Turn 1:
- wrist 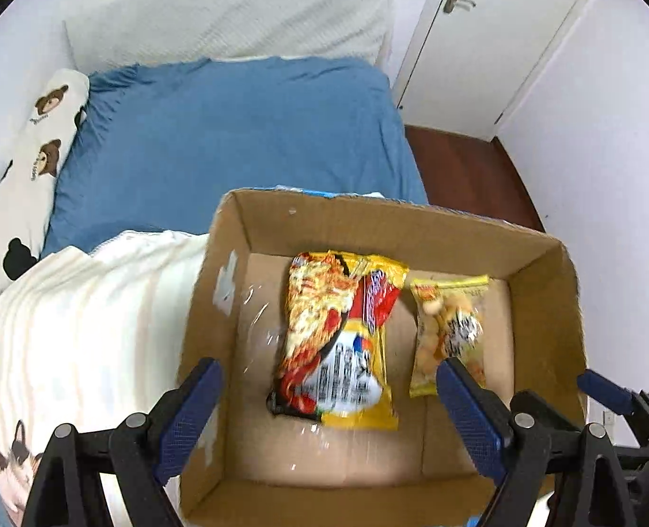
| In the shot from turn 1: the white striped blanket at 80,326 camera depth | 22.3 centimeters. |
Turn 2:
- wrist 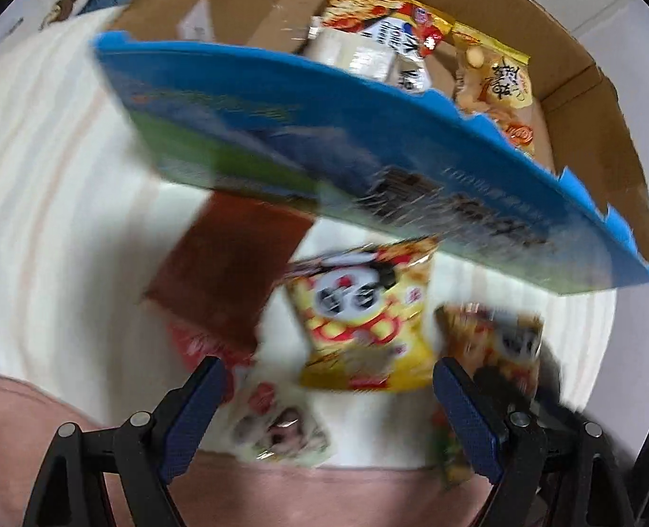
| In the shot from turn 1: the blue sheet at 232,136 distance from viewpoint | 81.8 centimeters. |
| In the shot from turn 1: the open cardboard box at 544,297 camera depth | 24.9 centimeters. |
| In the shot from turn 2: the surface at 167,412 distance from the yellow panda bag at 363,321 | 9.3 centimeters. |
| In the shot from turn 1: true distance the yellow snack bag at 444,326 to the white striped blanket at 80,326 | 37.4 centimeters. |
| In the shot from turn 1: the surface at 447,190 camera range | 148.8 centimeters. |
